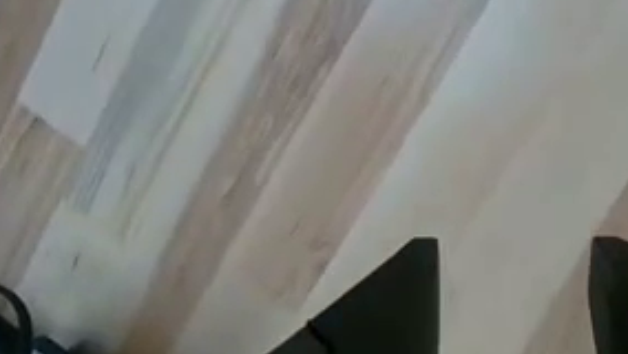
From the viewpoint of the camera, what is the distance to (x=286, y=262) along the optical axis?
0.342 metres

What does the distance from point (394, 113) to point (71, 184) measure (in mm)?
169

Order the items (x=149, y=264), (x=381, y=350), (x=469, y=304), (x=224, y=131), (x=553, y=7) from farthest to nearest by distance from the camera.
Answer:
(x=149, y=264) → (x=224, y=131) → (x=469, y=304) → (x=553, y=7) → (x=381, y=350)

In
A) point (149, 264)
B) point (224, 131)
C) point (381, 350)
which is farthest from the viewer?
point (149, 264)

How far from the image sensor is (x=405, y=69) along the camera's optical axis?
1.003ft

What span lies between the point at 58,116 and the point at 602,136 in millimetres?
259

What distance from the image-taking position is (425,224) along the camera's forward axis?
313 millimetres

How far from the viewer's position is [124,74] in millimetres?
358

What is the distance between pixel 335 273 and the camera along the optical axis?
1.096ft

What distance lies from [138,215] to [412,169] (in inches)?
5.49

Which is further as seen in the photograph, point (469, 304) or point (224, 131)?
point (224, 131)

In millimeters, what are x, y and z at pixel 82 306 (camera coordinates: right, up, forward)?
(-113, -64, 389)

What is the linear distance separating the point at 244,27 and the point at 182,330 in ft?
0.492

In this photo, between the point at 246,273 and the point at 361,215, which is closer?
the point at 361,215

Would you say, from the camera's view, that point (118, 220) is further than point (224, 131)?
Yes

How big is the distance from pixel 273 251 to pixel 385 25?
117 mm

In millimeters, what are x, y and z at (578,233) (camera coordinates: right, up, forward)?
(111, -24, 288)

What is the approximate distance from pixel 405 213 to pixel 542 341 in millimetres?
82

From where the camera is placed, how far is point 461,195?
30.5cm

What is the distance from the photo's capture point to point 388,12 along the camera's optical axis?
0.305 m

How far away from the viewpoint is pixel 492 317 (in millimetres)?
309

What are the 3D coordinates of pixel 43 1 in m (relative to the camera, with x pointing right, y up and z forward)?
(-0.127, 0.085, 0.368)

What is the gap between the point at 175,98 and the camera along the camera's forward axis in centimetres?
35.0
